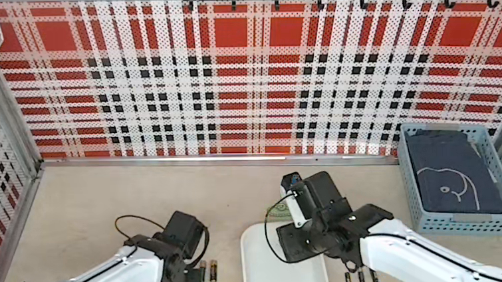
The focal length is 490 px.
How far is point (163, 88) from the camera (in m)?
1.135
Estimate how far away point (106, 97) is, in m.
1.151
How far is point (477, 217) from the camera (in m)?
1.041
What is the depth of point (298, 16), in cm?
98.7
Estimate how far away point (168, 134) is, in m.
1.248
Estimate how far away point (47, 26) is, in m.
0.989
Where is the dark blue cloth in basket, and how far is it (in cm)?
(452, 172), 109.6 cm
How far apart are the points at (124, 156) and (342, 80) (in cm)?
58.8
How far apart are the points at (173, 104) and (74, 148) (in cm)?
30.4
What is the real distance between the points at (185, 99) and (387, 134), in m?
0.523
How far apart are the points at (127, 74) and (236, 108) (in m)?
0.266
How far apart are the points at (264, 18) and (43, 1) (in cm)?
43.6
